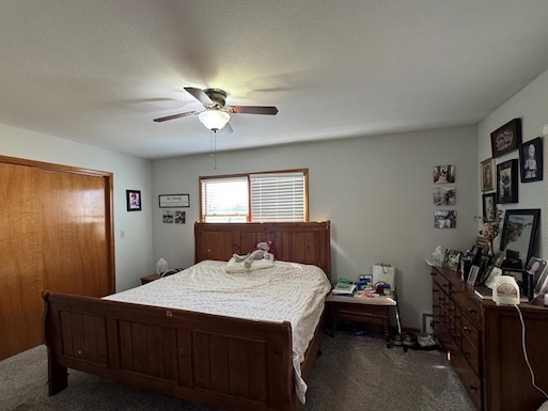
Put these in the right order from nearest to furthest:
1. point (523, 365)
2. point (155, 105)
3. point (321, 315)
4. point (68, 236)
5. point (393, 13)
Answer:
point (393, 13) → point (523, 365) → point (155, 105) → point (321, 315) → point (68, 236)

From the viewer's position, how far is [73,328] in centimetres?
212

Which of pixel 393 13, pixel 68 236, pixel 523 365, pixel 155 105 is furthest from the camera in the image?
pixel 68 236

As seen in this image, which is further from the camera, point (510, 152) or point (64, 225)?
point (64, 225)

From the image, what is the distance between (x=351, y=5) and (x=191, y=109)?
5.22 ft

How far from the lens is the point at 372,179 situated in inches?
145

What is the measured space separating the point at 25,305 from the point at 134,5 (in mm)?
3350

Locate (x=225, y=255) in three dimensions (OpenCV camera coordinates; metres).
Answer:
(-0.73, 0.76, 4.11)

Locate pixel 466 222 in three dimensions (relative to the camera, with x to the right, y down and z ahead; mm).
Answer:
(2184, 208, 3377)

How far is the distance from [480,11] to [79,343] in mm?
3321

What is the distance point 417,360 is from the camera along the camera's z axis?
9.15ft

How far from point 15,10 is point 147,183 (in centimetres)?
359

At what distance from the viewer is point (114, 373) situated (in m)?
1.99

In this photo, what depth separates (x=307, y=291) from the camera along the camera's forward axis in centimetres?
281

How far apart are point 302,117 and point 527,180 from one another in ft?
6.16

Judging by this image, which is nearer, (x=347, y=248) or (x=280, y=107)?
(x=280, y=107)

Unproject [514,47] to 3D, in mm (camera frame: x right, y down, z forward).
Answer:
(1402, -923, 1810)

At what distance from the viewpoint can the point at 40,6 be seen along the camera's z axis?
1.27 meters

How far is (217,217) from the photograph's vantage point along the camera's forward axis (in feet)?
14.4

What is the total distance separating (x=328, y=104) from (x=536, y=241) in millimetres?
1872

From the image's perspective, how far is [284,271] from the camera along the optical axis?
11.3 ft

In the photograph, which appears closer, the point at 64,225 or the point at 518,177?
the point at 518,177

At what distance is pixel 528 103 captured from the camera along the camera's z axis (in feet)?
7.62
